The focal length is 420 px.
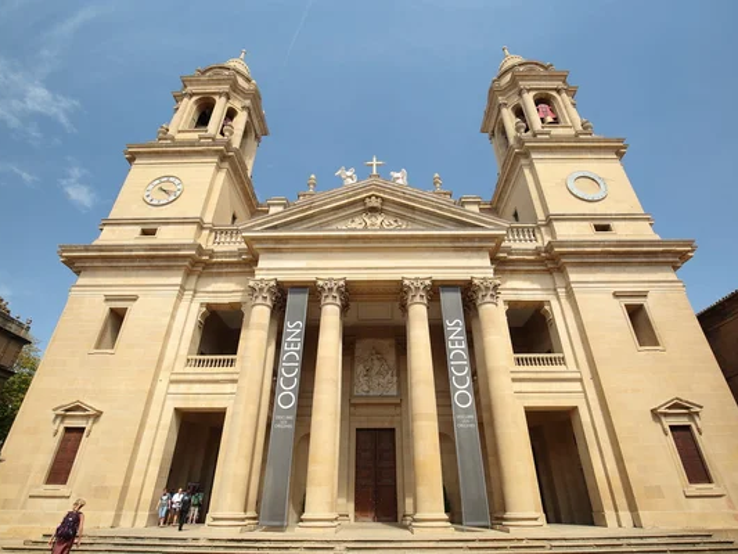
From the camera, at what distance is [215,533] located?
12712 millimetres

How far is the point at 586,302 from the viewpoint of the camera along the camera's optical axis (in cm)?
1792

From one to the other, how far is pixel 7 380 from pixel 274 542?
105ft

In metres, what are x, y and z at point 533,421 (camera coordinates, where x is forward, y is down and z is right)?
(19.95, 6.97, 7.94)

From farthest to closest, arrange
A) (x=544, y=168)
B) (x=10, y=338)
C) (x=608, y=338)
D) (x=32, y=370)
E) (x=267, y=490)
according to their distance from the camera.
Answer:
(x=32, y=370)
(x=10, y=338)
(x=544, y=168)
(x=608, y=338)
(x=267, y=490)

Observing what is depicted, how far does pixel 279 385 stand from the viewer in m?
15.5

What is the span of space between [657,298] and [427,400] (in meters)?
11.4

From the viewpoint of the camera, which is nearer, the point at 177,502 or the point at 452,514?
the point at 177,502

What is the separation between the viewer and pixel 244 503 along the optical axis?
46.9 feet

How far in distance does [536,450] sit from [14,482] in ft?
71.0

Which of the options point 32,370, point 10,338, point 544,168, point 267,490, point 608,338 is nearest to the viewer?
point 267,490

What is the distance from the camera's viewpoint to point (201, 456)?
19693mm

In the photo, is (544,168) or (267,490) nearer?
(267,490)

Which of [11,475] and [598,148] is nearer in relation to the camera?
[11,475]

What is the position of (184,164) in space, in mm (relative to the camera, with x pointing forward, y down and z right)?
(23291, -6303, -10280)

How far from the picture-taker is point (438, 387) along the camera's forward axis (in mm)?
20456

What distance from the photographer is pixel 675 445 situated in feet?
48.9

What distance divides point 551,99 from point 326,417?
24.5 m

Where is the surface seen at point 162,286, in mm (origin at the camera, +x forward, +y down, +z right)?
(18751, 404, -9268)

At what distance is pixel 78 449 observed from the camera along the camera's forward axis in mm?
15483

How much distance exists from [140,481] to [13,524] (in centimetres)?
391

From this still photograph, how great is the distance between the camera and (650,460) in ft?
48.1

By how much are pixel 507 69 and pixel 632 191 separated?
504 inches
